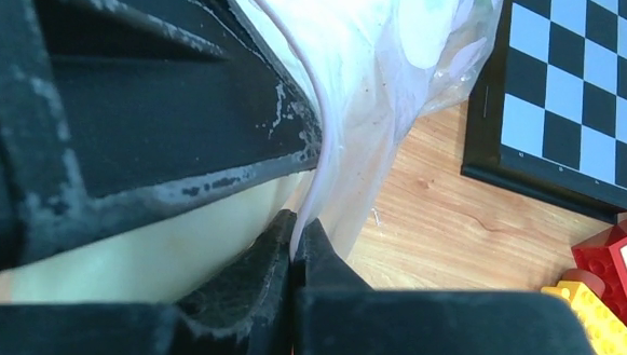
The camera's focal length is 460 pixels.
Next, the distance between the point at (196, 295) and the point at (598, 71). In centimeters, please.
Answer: 36.4 centimeters
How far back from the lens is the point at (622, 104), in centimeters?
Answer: 34.7 centimeters
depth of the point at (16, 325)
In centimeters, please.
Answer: 3.3 centimeters
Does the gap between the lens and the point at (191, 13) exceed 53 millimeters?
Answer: yes
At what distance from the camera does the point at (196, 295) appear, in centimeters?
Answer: 8.4 centimeters
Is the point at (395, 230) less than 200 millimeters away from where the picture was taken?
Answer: no
